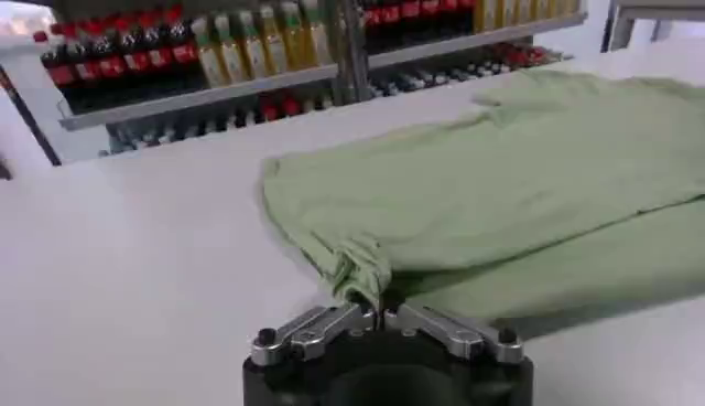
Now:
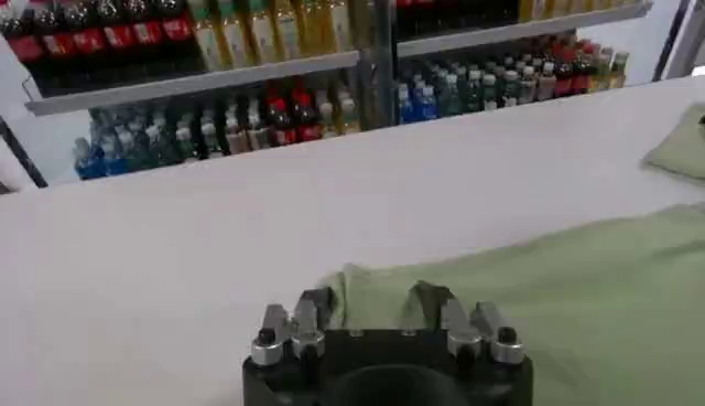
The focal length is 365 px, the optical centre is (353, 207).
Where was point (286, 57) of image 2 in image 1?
[276, 72]
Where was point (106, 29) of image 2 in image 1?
[126, 56]
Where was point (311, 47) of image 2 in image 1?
[296, 63]
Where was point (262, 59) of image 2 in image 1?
[256, 74]
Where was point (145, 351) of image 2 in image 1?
[186, 215]
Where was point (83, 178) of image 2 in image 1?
hidden
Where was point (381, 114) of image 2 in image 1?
hidden
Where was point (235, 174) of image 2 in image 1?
[235, 140]
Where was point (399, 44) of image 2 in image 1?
[371, 57]
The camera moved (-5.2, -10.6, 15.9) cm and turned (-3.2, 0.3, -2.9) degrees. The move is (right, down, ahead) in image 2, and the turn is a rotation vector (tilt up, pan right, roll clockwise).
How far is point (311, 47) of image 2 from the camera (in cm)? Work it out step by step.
Same point in image 1: (296, 63)
Lens distortion: small
Without the rotation = (296, 63) rotated by (3.2, -0.3, 2.9) degrees = (301, 36)
Disparity in y = 36 - 47 = -11 px
Pixels from centre = 36 - 207 = -171 px
Depth = (focal length * move down - pixels from centre * move ahead) / disparity = (365 * (-10.6) - (-171) * 15.9) / (-11) = (-3869 - (-2718.9)) / (-11) = -1150.1 / (-11) = 104.6 cm
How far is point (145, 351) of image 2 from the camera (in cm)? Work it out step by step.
Same point in image 1: (186, 215)
Lens distortion: small
Without the rotation = (186, 215) rotated by (3.2, -0.3, 2.9) degrees = (184, 186)
Disparity in y = 186 - 351 = -165 px
Pixels from centre = 186 - 207 = -21 px
Depth = (focal length * move down - pixels from centre * move ahead) / disparity = (365 * (-10.6) - (-21) * 15.9) / (-165) = (-3869 - (-333.9)) / (-165) = -3535.1 / (-165) = 21.4 cm
